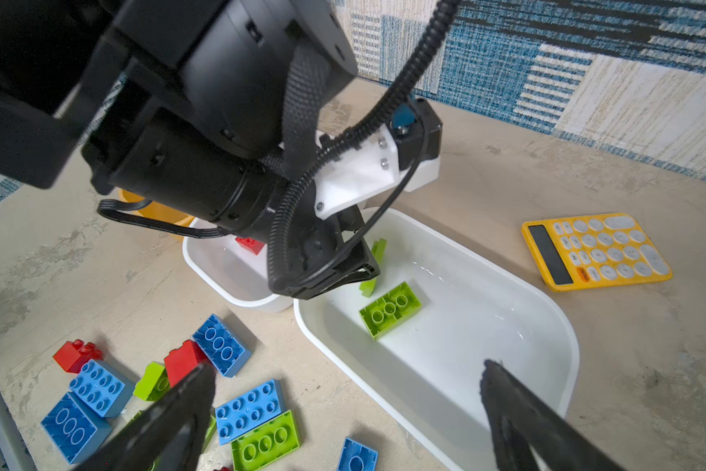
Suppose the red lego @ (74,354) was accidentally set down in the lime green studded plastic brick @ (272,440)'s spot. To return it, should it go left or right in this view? Left.
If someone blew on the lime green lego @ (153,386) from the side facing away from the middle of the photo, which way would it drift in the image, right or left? Right.
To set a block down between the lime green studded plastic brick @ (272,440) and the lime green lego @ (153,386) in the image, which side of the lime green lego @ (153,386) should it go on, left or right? Right.
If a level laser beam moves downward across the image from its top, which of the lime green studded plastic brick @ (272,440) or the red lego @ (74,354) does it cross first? The red lego.
